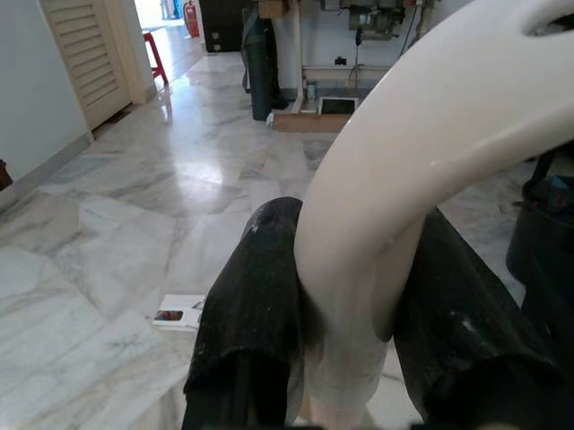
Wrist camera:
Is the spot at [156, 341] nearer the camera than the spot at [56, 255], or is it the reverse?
the spot at [156, 341]
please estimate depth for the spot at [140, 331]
about 1036mm
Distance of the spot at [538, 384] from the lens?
about 72mm
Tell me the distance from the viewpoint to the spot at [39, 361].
about 972mm
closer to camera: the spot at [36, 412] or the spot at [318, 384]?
the spot at [318, 384]
